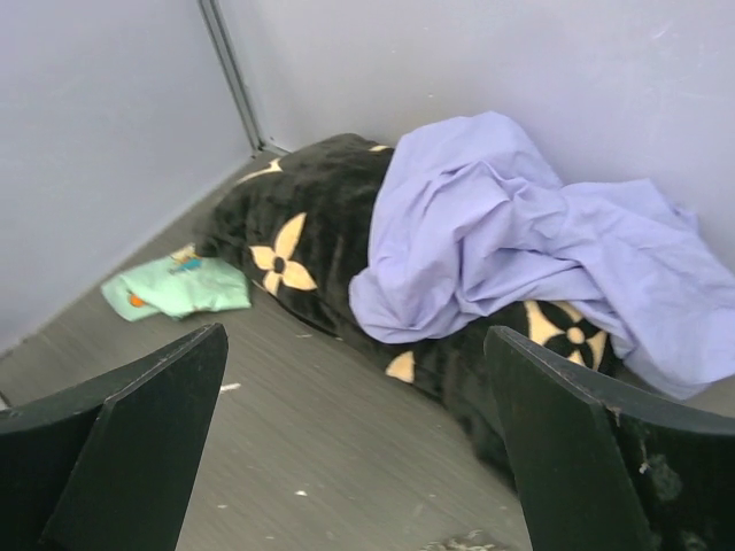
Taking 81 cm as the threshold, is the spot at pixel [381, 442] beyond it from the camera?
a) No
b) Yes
a) No
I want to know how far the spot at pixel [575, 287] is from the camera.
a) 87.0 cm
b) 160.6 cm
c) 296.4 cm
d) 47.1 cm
d) 47.1 cm
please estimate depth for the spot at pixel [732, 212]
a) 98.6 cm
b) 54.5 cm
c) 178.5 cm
b) 54.5 cm
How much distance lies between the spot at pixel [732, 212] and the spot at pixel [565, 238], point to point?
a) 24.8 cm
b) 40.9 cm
a) 24.8 cm
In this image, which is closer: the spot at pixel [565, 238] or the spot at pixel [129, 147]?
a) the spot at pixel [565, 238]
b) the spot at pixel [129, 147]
a) the spot at pixel [565, 238]
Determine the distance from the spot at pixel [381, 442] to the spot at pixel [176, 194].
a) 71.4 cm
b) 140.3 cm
a) 71.4 cm
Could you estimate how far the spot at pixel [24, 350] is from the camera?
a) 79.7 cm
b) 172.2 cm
a) 79.7 cm
